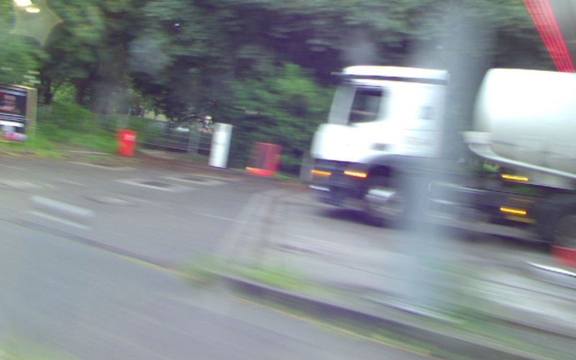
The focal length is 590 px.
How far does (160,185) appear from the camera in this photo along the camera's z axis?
523 inches

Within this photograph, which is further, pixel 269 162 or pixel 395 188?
pixel 269 162

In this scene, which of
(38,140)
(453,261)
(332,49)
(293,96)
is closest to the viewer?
(453,261)

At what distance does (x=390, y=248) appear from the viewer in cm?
906

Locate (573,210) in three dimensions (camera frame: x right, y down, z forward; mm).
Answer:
(5041, 513, 10309)

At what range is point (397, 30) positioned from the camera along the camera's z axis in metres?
18.9

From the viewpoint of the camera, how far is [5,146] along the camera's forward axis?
1569 cm

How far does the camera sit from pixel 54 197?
9804 millimetres

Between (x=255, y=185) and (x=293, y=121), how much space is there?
9.77ft

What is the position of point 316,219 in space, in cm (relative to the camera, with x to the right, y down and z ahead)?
(56, 71, 1131)

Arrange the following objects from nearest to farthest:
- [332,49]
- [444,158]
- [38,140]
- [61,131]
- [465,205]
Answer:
1. [444,158]
2. [465,205]
3. [38,140]
4. [61,131]
5. [332,49]

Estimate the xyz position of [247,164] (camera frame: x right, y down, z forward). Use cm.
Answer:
(-132, -52, 1987)

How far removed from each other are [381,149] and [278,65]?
10402mm

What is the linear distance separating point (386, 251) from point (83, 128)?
14.4 m

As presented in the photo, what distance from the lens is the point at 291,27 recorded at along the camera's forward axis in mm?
22393

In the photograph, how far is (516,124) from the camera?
10.9m

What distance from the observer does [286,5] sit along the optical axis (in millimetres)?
18503

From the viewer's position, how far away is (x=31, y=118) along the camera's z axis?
1673 centimetres

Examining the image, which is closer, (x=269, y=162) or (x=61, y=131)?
(x=269, y=162)

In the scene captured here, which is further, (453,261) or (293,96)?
(293,96)

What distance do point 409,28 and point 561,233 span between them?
11918 millimetres

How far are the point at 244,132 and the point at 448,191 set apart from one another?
14974 mm

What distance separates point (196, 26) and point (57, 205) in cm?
1114
